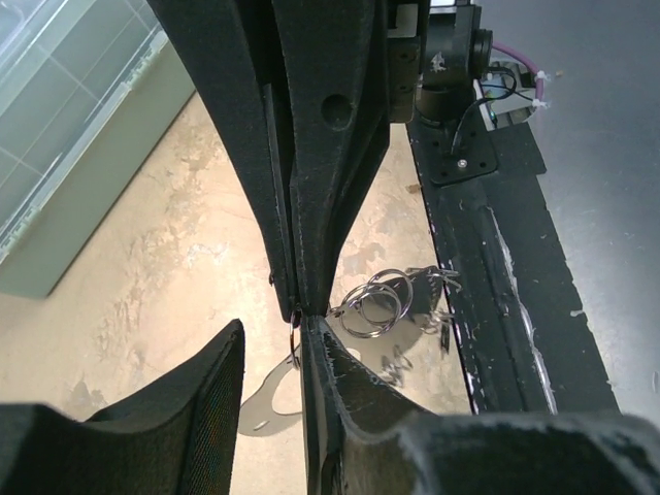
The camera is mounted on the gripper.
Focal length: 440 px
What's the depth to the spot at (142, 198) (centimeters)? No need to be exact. 60 centimeters
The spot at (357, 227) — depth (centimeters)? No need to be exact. 50 centimeters
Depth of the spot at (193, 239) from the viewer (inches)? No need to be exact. 22 inches
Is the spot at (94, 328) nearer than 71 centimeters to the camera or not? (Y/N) Y
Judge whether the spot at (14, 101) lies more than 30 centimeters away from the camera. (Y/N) Y
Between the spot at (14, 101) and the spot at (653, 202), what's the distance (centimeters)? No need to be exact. 64 centimeters
